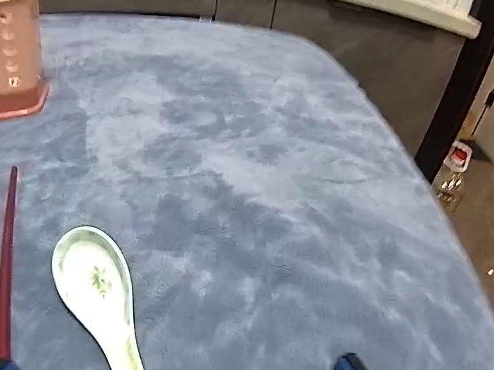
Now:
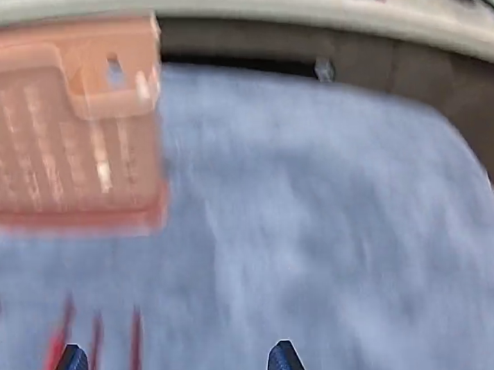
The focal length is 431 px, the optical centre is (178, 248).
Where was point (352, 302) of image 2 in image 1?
[214, 151]
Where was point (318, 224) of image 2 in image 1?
[178, 100]
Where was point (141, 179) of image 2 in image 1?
[21, 73]
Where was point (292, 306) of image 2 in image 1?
[157, 154]
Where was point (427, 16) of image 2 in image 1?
out of view
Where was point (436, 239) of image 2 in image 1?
[295, 110]
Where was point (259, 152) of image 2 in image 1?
[129, 60]
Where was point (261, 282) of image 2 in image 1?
[127, 139]
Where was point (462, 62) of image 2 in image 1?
[339, 10]
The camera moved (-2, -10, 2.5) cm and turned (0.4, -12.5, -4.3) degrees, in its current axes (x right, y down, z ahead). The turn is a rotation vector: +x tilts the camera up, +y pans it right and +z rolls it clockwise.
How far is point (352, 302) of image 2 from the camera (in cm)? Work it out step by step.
Same point in image 1: (214, 151)
Lens distortion: too large to triangulate
Estimated depth: about 26.6 cm
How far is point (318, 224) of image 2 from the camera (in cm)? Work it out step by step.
Same point in image 1: (178, 100)
Lens distortion: too large to triangulate
Estimated depth: about 31.5 cm
